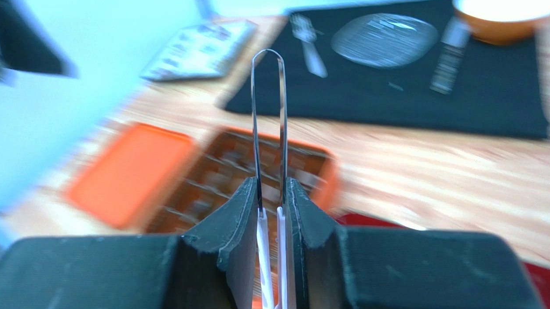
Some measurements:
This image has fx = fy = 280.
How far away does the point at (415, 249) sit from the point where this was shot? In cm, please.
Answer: 3.3
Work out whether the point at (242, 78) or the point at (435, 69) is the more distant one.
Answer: point at (242, 78)
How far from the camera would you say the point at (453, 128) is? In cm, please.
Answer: 36.2
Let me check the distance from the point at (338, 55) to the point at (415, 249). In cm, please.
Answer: 55.3
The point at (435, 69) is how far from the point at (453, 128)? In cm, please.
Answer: 12.6
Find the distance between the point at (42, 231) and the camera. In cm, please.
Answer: 46.0
